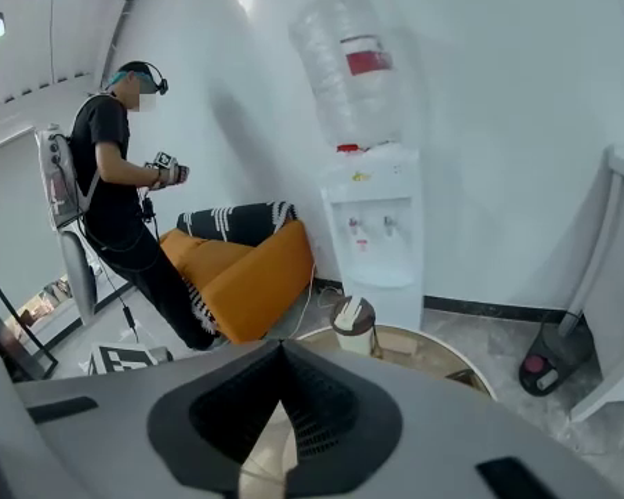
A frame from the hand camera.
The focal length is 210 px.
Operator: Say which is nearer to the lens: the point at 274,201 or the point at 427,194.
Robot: the point at 427,194
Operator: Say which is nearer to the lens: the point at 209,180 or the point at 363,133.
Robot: the point at 363,133
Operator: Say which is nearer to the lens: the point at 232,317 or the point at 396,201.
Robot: the point at 396,201
